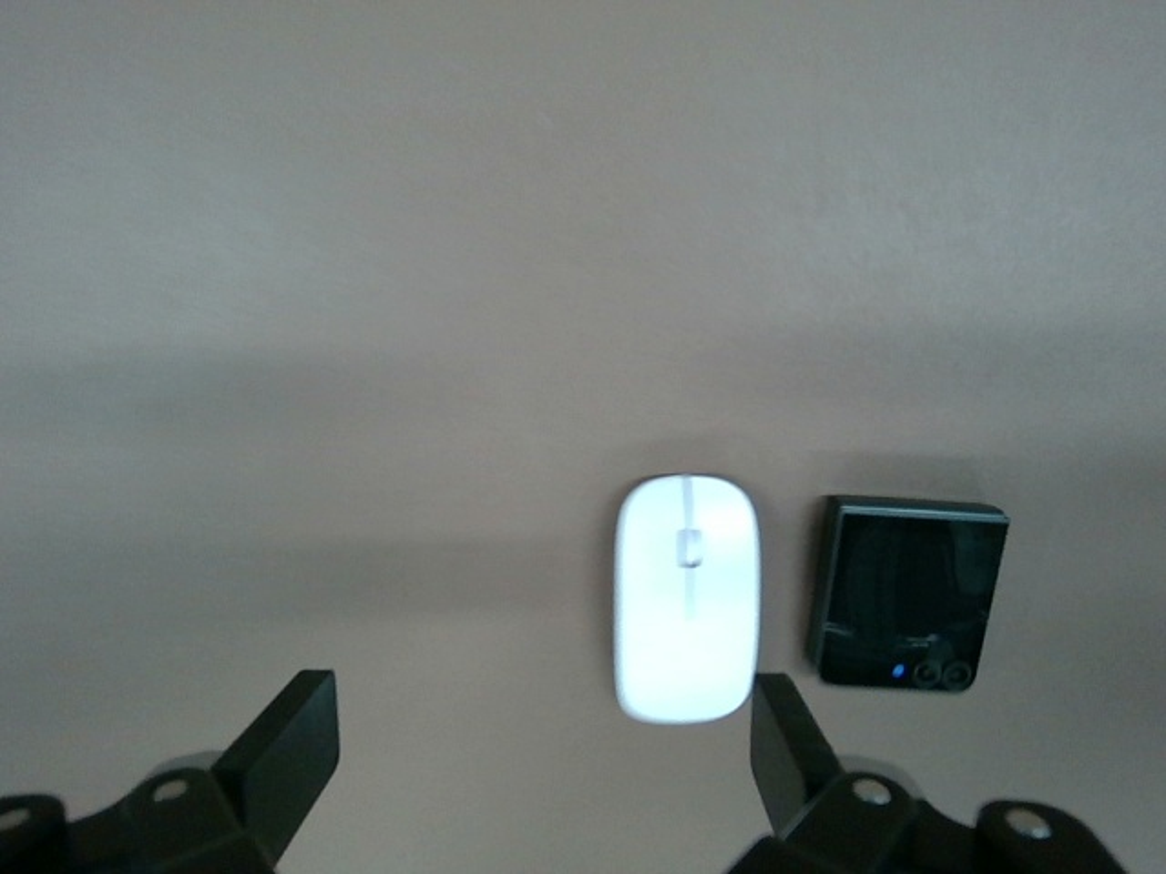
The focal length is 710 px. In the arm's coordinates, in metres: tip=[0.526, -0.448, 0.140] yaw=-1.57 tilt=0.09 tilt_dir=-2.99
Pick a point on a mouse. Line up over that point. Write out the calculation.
Mouse: at (685, 610)
Going straight down, the gripper lands at: (560, 530)
Gap right in the image ≈ 0.051 m
Gap up in the image ≈ -0.029 m
Image right, in the arm's axes = (cos(yaw), sin(yaw)) = (cos(-1.57), sin(-1.57)) = (0.001, -1.000)
Image up, in the arm's axes = (-sin(yaw), cos(yaw)) = (1.000, 0.001)
Move = gap right * image right + gap up * image up = 0.051 * (0.001, -1.000) + (-0.029) * (1.000, 0.001) = (-0.029, -0.051) m
Goal = tip + move = (0.526, -0.448) + (-0.029, -0.051) = (0.497, -0.499) m
Distance to move = sqrt((-0.029)^2 + (-0.051)^2) = 0.059 m
Lined up to begin with (within 0.02 m)? 0.059 >= 0.02, so no
